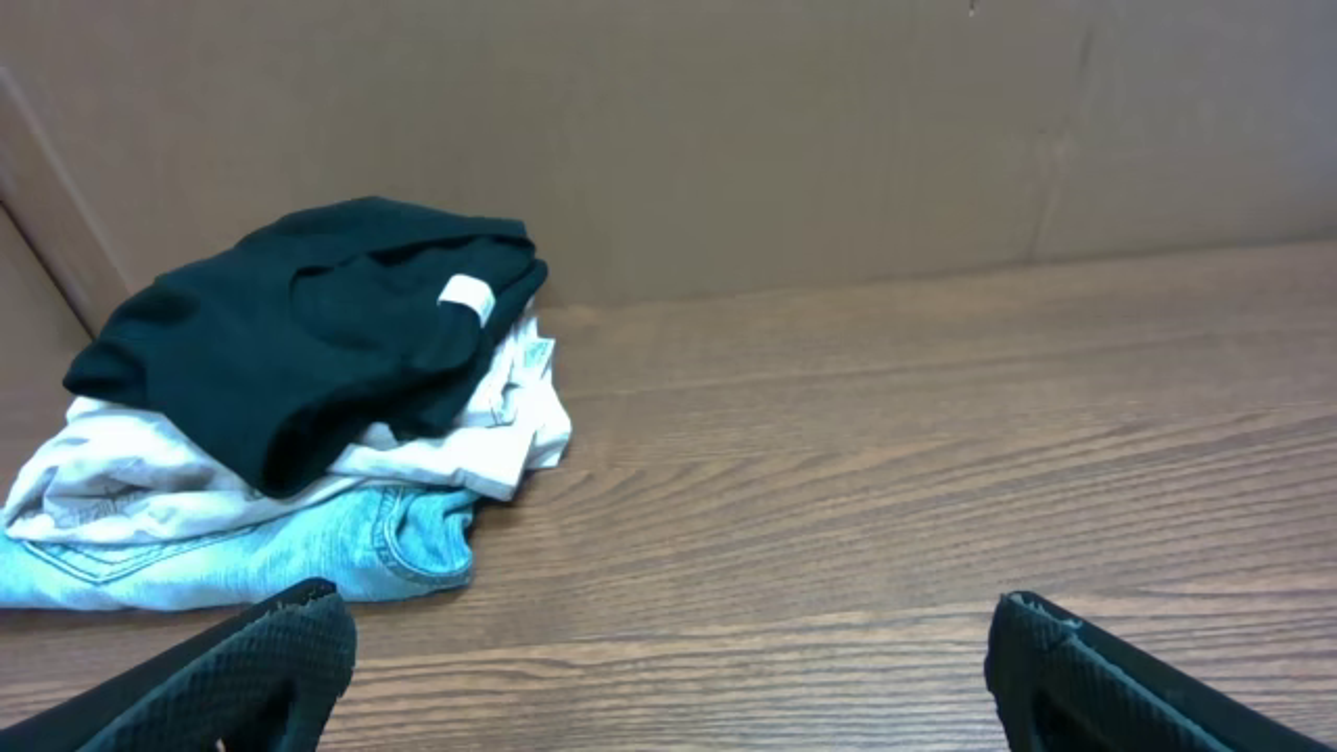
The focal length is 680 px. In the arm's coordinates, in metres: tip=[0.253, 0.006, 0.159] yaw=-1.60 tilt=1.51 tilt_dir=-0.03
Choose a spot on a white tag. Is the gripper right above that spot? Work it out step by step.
White tag: pixel (466, 291)
Where the gripper would land: below the image
Error right in the image ≈ -0.124 m
Error up in the image ≈ 0.308 m
Image right, in the arm's axes = (cos(yaw), sin(yaw)) = (cos(-1.60), sin(-1.60)) = (-0.029, -1.000)
Image up, in the arm's axes = (-sin(yaw), cos(yaw)) = (1.000, -0.029)
Move = error right × image right + error up × image up = -0.124 × (-0.029, -1.000) + 0.308 × (1.000, -0.029) = (0.312, 0.115) m
New position = tip + move = (0.253, 0.006) + (0.312, 0.115) = (0.565, 0.121) m
Distance to move = √(0.312² + 0.115²) = 0.333 m
Lined up (within 0.02 m)? 0.333 ≥ 0.02, so no
